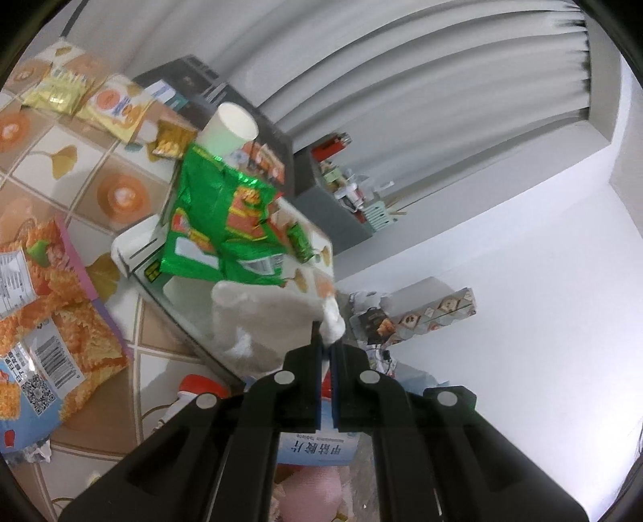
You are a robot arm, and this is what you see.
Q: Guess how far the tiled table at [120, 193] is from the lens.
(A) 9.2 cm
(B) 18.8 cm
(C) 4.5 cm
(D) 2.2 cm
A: (B) 18.8 cm
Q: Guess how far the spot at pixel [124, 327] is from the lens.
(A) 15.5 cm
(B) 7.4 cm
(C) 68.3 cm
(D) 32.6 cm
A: (A) 15.5 cm
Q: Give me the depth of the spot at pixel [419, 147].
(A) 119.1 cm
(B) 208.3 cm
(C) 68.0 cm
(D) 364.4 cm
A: (A) 119.1 cm
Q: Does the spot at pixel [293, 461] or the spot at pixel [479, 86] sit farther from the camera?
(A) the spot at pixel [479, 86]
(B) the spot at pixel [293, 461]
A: (A) the spot at pixel [479, 86]
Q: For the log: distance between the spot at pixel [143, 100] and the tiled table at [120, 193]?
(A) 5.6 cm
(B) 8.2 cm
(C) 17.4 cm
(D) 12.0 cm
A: (C) 17.4 cm
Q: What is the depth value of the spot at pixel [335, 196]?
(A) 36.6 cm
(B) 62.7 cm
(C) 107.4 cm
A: (C) 107.4 cm
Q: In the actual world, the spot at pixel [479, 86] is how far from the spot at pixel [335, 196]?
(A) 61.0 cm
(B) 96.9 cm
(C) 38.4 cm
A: (B) 96.9 cm
